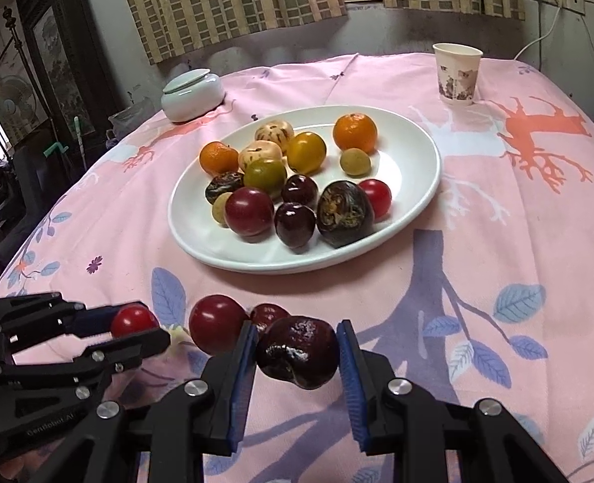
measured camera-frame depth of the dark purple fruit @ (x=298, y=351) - 105 mm
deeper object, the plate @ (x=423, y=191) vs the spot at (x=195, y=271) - The spot at (x=195, y=271)
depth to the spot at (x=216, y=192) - 282 mm
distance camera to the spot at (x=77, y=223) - 380 mm
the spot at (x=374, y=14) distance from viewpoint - 849 mm
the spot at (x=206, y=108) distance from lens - 560 mm
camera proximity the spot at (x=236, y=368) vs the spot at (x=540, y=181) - The spot at (x=236, y=368)
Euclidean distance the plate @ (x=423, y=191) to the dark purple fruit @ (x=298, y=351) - 162 mm
